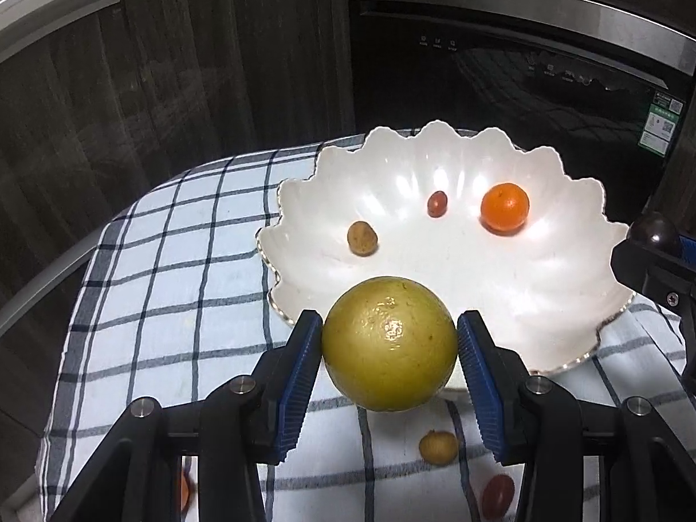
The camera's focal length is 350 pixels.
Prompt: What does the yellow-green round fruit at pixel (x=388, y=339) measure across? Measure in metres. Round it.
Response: 0.04

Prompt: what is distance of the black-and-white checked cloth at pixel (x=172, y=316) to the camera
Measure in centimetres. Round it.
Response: 26

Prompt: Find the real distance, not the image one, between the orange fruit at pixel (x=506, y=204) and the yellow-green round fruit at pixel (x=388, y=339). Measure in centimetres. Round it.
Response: 24

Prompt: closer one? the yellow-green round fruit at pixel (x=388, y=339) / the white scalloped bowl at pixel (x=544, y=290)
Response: yellow-green round fruit

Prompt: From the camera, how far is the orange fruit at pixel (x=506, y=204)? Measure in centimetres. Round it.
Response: 30

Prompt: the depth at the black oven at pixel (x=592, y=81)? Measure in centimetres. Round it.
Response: 39

